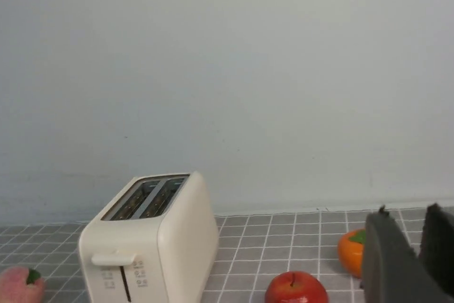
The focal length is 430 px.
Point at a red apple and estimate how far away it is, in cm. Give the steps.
Pixel: (295, 288)
Endpoints: (268, 287), (324, 287)
Apparent size = 324 − 268 = 56 px
True size ≈ 6.7 cm
Distance = focal length × true size / apparent size = 430 × 6.7 / 56 = 51.4 cm
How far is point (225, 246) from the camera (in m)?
0.750
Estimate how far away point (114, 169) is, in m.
0.884
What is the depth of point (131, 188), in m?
0.636
